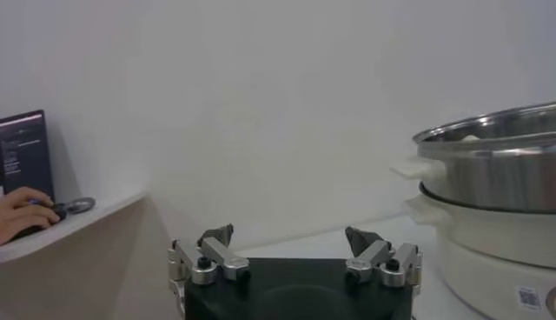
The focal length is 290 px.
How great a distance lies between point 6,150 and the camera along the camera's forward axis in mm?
682

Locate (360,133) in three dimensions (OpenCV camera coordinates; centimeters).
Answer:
(18.9, -6.5, 66.9)

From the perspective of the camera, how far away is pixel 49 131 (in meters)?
0.711

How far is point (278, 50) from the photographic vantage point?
2.137ft

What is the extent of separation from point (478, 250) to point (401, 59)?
0.468 m

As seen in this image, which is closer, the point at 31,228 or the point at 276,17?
the point at 31,228

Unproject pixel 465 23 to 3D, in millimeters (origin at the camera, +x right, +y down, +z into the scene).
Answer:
(409, -301, 623)

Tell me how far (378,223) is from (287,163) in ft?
0.839

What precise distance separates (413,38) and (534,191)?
1.615 feet

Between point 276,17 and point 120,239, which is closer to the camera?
point 276,17

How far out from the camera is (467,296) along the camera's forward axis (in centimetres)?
33.8

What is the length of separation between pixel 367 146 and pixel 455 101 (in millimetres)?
223

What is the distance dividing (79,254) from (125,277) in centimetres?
13.8

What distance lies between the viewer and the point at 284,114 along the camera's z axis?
67.1 cm

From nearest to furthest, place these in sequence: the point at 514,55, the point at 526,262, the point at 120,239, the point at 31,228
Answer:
the point at 526,262 → the point at 31,228 → the point at 514,55 → the point at 120,239

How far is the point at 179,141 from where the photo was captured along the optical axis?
0.694 metres

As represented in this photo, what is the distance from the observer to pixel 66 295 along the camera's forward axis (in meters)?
0.779

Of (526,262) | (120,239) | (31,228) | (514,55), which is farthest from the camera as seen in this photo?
(120,239)

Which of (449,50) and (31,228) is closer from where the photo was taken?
(31,228)

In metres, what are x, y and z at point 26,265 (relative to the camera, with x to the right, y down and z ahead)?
(-0.688, 0.284, 0.770)

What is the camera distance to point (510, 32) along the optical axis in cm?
62.1

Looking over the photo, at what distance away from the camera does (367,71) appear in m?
0.648

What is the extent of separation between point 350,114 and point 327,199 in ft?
0.689
